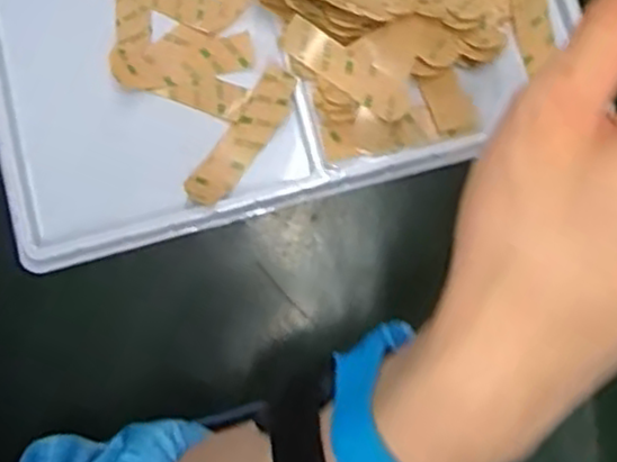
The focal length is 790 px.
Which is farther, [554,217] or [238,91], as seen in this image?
[238,91]

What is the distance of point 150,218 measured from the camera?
1.368 feet

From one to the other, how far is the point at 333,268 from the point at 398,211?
46 millimetres

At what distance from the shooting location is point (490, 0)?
16.88 inches

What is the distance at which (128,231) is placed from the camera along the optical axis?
0.42 metres

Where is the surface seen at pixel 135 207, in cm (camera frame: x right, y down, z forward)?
(-9.2, -1.3, 41.9)

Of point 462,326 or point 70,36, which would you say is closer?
point 462,326

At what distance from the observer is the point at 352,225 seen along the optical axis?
43.4 cm

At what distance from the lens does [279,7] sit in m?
0.41

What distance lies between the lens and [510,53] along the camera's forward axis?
16.88 inches

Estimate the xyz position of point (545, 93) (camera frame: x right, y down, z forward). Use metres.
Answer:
(0.065, -0.038, 0.216)

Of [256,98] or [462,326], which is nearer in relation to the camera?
[462,326]

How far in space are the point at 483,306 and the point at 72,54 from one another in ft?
1.00

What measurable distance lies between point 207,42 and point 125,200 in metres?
0.10

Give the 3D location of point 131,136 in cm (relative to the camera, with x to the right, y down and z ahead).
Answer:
(-9.8, -5.2, 42.9)

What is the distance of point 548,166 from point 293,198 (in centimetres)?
22.4

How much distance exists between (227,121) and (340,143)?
0.06m

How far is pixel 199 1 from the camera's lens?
429mm

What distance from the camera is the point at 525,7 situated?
0.42m

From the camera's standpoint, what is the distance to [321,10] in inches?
16.16
